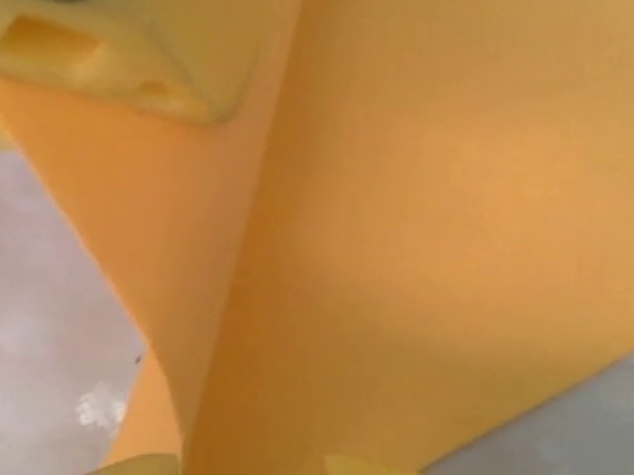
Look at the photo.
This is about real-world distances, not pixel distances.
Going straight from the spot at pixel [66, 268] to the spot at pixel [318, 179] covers 2 inches.
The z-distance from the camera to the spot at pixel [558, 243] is 6 inches.
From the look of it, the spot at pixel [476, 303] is 6 inches from the camera.
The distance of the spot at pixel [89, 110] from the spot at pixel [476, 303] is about 3 inches.
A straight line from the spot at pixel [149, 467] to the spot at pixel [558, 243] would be 4 inches long.
